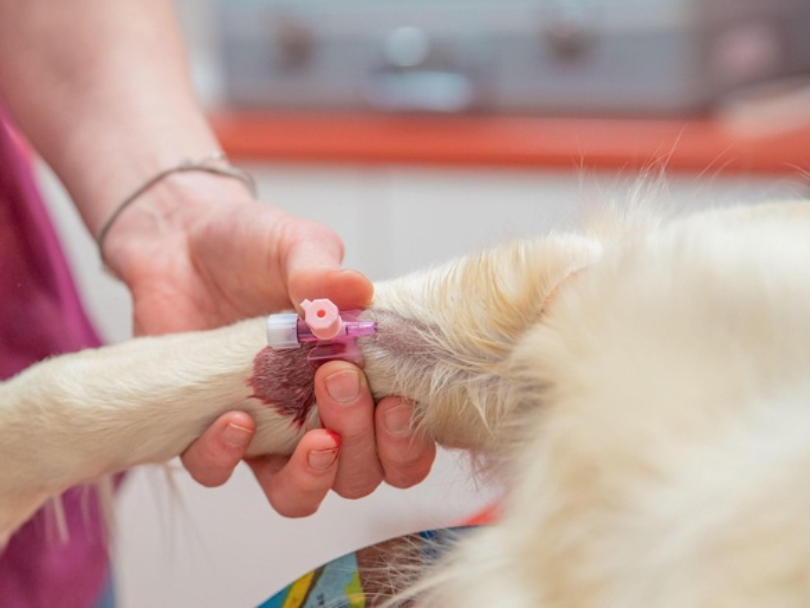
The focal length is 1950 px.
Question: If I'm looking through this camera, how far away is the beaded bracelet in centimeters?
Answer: Approximately 78.2 cm.

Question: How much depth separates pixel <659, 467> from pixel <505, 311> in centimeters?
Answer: Around 10.1 cm deeper.

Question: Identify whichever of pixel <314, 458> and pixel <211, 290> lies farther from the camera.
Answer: Probably pixel <211, 290>.

